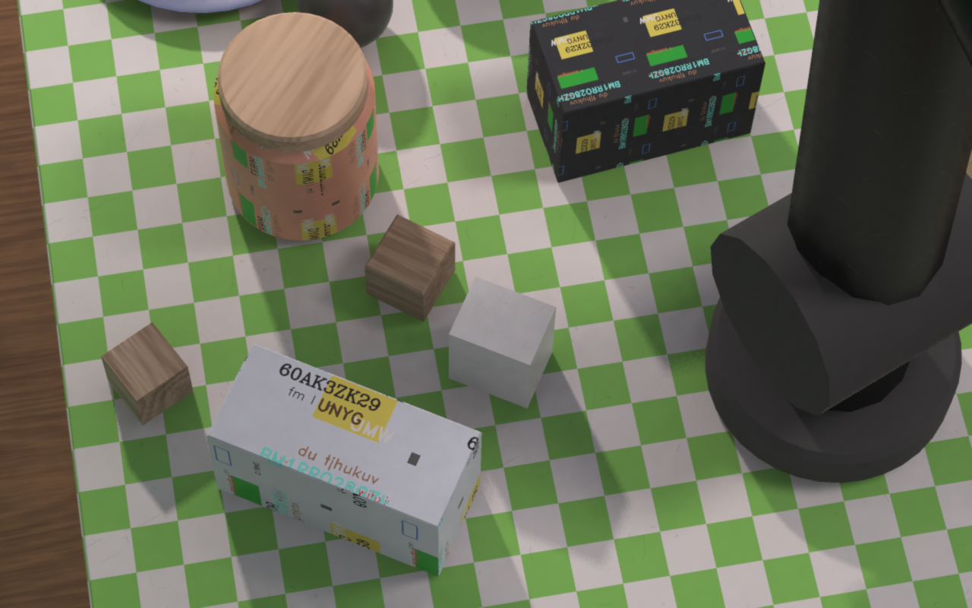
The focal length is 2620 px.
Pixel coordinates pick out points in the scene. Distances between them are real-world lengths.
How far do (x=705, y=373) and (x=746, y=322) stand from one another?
0.317ft

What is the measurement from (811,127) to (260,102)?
1.094 feet

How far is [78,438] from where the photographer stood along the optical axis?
1.455 m

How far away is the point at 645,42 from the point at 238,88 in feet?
0.764

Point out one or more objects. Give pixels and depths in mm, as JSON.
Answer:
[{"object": "block", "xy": [410, 267], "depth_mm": 1462}]

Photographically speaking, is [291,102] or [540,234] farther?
[540,234]

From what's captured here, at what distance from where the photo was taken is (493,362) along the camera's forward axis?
4.694ft

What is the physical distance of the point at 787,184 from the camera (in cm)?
153.0

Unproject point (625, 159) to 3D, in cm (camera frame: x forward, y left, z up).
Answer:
(152.7, -8.1, 8.4)

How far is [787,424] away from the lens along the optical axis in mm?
1427

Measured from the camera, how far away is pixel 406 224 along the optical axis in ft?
4.835

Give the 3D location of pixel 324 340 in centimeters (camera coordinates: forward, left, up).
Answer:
(148.3, 9.1, -2.1)

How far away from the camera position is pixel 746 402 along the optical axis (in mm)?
1432

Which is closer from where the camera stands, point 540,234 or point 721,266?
point 721,266

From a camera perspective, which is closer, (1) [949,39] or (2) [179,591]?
(1) [949,39]

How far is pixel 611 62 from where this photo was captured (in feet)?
4.819

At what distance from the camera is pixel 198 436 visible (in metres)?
1.457

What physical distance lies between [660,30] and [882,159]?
1.006ft
